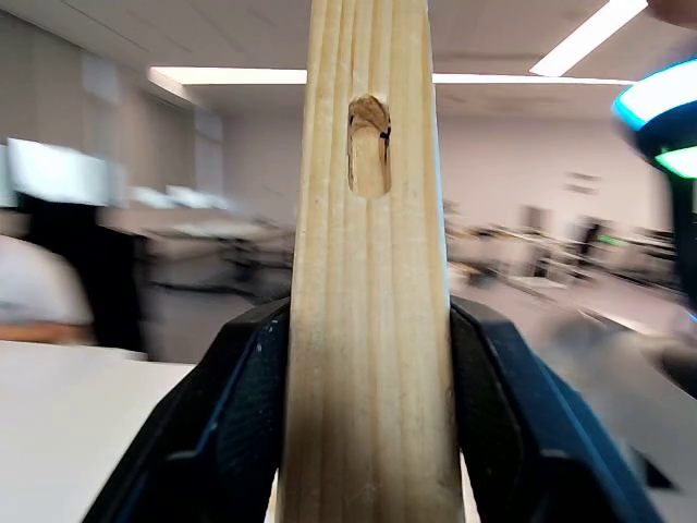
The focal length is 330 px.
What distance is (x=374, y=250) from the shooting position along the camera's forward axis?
0.08 m

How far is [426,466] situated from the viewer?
7.0 cm

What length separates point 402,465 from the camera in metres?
0.07

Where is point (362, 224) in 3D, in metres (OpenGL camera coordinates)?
(0.001, 0.015, -0.085)

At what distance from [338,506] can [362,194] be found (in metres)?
0.07

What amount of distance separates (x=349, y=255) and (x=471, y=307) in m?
0.03

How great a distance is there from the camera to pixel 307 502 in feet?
0.23

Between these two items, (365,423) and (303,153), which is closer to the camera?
(365,423)

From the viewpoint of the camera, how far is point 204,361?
6.2 centimetres

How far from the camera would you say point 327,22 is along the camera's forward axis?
10.2 centimetres

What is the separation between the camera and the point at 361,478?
70mm

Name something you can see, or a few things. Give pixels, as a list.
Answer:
- ceiling strips (229,75)

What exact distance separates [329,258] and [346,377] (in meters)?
0.03

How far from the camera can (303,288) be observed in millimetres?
81

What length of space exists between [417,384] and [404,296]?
20 millimetres

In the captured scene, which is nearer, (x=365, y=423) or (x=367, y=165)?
(x=365, y=423)

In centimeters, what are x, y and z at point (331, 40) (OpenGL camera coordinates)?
(-0.8, 7.3, -10.0)
